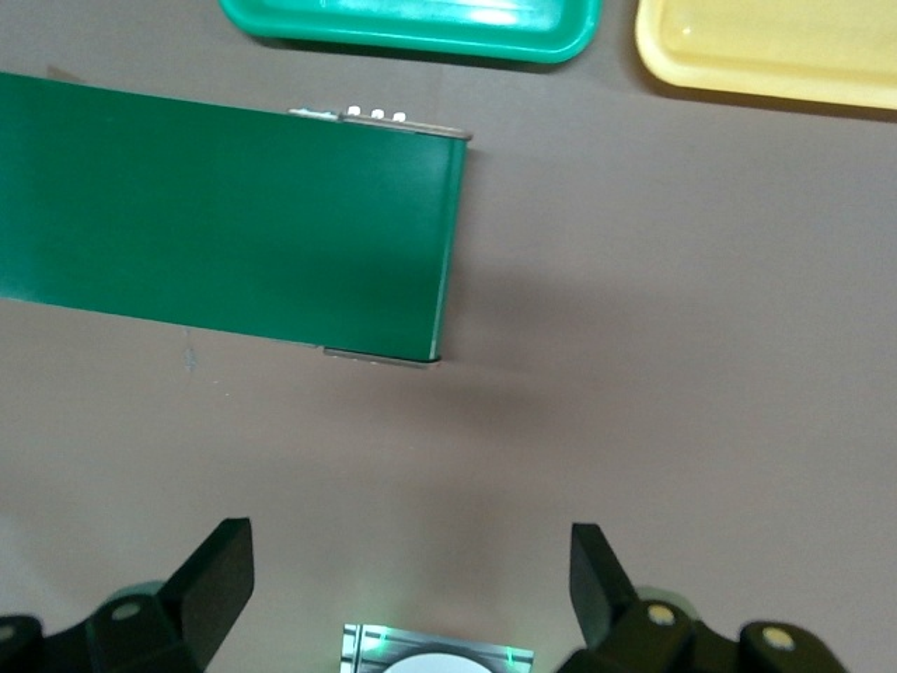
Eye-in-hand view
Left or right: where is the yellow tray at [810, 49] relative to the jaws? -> right
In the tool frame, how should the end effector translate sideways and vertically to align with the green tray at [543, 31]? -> 7.6 cm right and 24.5 cm up
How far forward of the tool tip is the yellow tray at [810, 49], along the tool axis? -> 22.7 cm
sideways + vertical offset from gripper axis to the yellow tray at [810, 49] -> 25.6 cm right and 23.1 cm up
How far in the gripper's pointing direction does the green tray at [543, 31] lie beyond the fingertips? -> 23.5 cm
